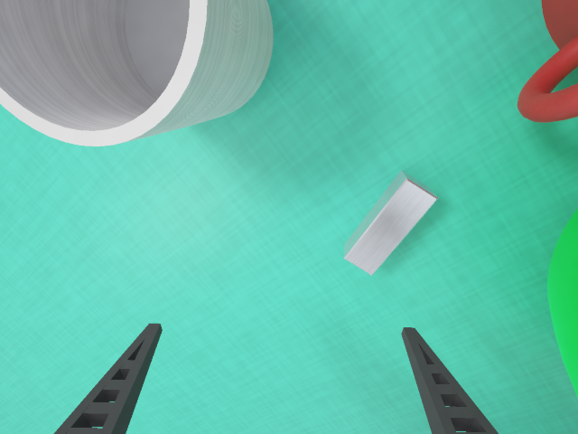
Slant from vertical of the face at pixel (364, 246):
90 deg
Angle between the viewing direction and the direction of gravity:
23 deg
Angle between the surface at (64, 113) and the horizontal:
89 deg
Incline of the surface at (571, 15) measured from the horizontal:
90 deg
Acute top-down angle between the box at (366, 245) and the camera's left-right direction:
60 deg
